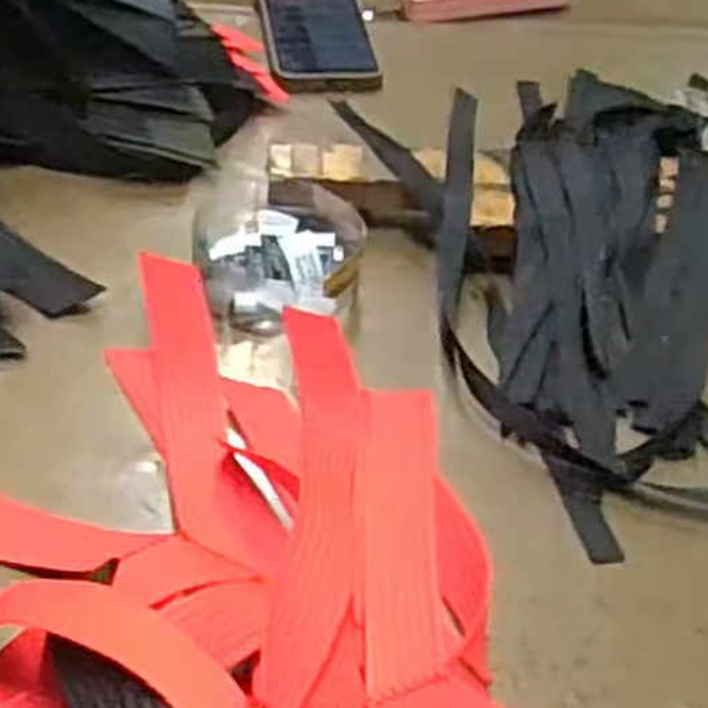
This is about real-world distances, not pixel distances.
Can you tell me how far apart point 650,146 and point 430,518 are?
308mm

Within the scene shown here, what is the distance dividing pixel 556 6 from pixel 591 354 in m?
0.45

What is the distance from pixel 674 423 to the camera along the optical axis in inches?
23.41

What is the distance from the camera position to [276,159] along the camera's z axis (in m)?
0.67

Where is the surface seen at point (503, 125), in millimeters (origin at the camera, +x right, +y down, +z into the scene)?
(103, -160, 771)

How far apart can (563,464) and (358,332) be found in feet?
0.46

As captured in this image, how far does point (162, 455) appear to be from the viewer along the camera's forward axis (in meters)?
0.53

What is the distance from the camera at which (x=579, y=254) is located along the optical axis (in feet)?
2.04

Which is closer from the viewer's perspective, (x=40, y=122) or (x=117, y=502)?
(x=117, y=502)

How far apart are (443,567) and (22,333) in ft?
0.88

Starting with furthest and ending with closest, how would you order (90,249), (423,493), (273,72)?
(273,72), (90,249), (423,493)

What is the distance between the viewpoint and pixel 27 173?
686mm

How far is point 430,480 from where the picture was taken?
1.704 ft

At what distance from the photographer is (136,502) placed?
513mm

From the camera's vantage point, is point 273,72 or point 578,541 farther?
point 273,72

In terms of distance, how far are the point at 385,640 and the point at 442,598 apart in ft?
0.13

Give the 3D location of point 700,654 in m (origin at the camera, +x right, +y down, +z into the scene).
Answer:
(0.153, 0.134, 0.502)

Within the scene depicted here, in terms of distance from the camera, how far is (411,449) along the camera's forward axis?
534 millimetres

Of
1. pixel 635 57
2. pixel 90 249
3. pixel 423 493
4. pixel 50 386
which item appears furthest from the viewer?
pixel 635 57

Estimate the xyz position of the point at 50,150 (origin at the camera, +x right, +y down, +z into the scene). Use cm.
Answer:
(-19.6, -13.2, 68.5)

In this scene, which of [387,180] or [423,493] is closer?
[423,493]

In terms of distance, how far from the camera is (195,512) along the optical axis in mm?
496

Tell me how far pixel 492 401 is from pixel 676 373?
106mm
